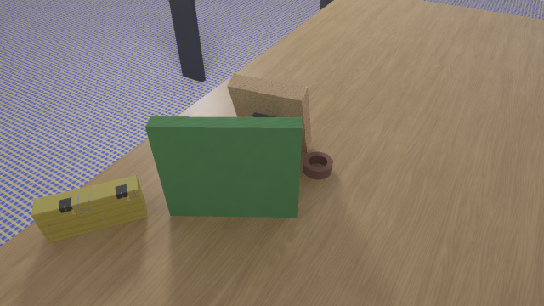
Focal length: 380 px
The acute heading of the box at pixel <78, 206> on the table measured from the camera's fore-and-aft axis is 71°.
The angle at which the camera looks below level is 40°.
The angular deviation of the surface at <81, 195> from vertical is 90°.
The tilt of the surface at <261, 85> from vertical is 72°.
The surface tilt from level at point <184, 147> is 90°.
